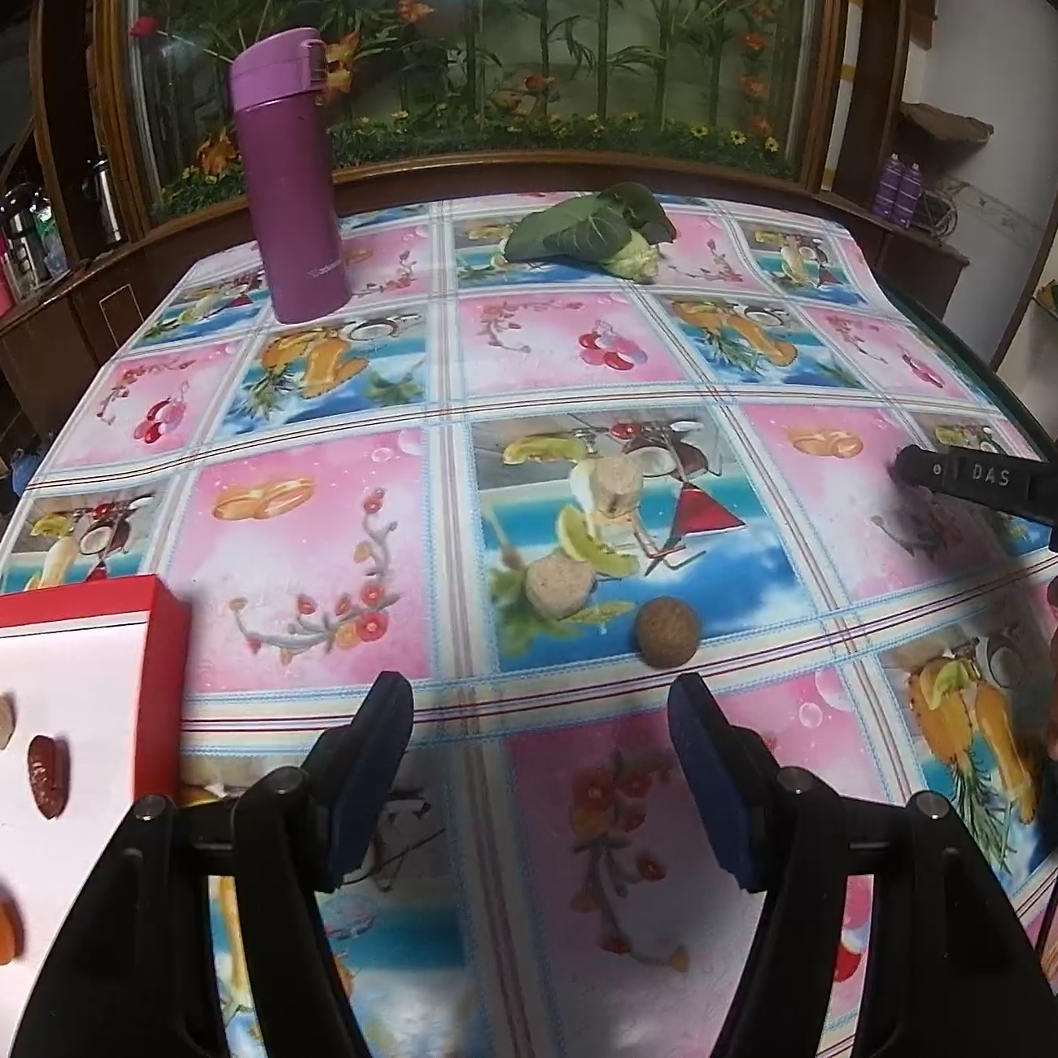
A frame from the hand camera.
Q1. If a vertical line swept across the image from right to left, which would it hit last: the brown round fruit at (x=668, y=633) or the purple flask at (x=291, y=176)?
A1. the purple flask

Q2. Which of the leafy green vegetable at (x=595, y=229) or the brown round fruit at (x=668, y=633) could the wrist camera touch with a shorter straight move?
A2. the brown round fruit

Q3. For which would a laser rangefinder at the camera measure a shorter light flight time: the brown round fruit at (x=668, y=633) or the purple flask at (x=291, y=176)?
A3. the brown round fruit

